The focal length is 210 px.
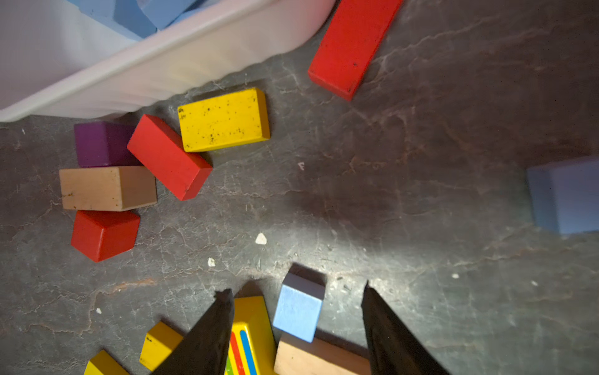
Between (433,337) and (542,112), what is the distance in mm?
134

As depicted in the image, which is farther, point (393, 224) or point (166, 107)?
point (166, 107)

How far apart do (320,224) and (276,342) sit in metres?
0.094

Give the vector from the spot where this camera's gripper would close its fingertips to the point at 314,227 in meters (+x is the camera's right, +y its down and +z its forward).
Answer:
(0.012, -0.023, 0.049)

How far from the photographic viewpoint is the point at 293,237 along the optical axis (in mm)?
149

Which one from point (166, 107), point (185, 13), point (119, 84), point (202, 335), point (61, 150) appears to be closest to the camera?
point (202, 335)

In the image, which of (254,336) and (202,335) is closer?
(202,335)

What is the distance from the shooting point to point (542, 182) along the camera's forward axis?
104mm

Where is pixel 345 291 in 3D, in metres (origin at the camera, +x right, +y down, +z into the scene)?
(0.034, 0.068, 0.143)

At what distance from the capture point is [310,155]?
14.0 centimetres

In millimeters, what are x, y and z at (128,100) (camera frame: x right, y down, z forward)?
(-108, -50, 135)

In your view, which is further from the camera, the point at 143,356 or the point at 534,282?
the point at 143,356

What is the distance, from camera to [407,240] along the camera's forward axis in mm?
131

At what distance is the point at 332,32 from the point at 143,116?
0.139 m

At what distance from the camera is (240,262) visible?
6.35 inches

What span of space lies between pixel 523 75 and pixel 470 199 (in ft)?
0.213

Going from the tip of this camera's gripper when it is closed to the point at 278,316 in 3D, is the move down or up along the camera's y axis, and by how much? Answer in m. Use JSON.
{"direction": "down", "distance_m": 0.032}

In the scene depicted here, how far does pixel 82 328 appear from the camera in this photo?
0.214 metres

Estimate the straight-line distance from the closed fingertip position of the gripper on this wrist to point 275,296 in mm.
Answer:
69

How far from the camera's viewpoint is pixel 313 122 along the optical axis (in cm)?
13.8

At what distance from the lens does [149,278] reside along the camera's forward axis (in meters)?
0.185

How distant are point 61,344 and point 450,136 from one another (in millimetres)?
400

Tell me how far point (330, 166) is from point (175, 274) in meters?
0.154

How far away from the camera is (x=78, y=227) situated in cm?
15.9

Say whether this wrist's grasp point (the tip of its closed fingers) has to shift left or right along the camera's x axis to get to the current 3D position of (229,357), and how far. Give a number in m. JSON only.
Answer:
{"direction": "left", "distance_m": 0.043}

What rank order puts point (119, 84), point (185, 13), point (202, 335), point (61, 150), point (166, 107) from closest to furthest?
point (202, 335) < point (119, 84) < point (185, 13) < point (166, 107) < point (61, 150)

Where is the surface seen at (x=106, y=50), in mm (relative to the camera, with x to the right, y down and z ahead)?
(-153, -100, 170)
